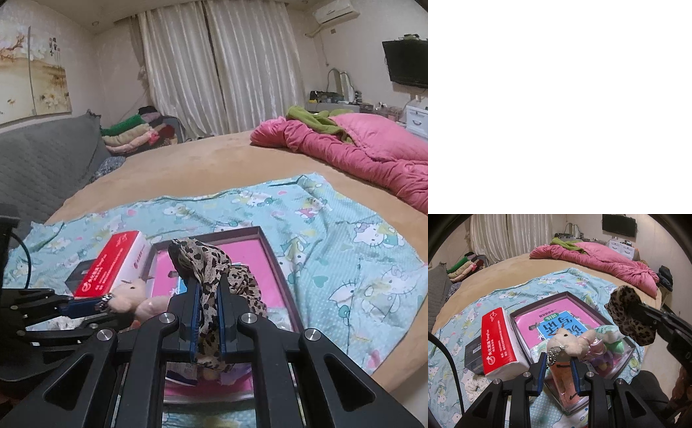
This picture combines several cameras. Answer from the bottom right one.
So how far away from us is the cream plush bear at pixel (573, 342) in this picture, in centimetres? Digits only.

11.2

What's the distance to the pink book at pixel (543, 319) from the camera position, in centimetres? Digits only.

30.5

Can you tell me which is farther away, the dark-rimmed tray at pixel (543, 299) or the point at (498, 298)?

point at (498, 298)

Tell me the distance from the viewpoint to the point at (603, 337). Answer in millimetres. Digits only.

207

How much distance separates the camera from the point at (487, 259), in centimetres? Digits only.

154.5

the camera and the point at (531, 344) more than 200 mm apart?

Yes.

